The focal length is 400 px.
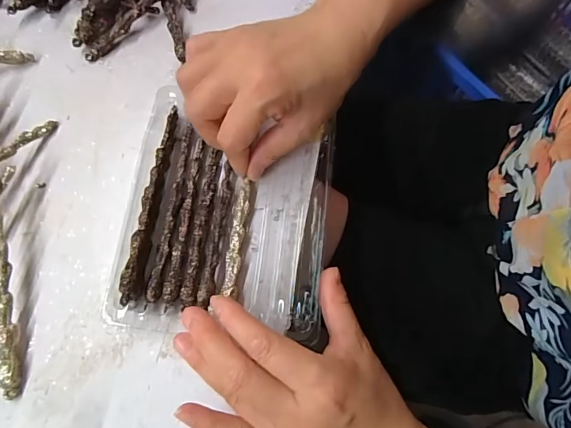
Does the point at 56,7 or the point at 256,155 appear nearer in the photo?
the point at 256,155

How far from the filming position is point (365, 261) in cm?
42.7

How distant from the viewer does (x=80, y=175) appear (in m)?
0.307

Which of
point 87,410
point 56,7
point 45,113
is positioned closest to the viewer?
point 87,410

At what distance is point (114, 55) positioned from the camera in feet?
1.126

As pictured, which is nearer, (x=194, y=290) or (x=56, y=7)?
(x=194, y=290)

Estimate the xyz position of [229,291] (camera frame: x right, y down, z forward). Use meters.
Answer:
(-0.038, 0.053, 0.270)

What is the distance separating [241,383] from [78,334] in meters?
0.126

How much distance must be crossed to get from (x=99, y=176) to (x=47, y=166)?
1.56 inches

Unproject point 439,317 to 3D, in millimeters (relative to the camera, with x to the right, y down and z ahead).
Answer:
(159, 107, 410)

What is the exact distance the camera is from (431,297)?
41.1 cm

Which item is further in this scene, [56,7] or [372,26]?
[56,7]

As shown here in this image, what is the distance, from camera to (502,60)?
3.435ft

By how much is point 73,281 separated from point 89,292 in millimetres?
15

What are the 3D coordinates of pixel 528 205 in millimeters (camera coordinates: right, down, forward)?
(184, -7, 302)

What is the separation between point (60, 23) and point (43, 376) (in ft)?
0.962

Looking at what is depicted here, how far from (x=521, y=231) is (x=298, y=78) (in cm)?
19.8

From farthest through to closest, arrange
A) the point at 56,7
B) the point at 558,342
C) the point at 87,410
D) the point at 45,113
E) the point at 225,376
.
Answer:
the point at 56,7, the point at 45,113, the point at 558,342, the point at 87,410, the point at 225,376

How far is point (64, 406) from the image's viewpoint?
10.11 inches

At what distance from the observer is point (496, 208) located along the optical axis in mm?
351

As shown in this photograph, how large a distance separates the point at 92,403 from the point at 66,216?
133 mm

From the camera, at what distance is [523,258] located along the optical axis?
0.940ft

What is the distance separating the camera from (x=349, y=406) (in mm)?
224
